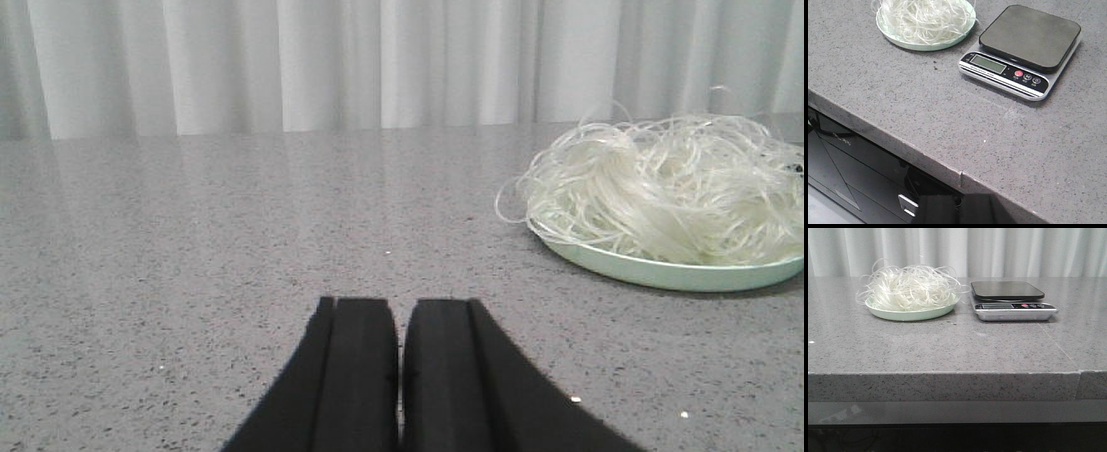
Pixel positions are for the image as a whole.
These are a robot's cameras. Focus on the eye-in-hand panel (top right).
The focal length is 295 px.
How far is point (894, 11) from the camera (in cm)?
50.9
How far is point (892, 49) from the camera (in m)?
0.52
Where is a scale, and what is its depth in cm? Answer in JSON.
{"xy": [1022, 51], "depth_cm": 46.4}
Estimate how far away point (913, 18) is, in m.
0.49
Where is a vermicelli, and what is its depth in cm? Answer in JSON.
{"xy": [924, 16], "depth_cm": 49.1}
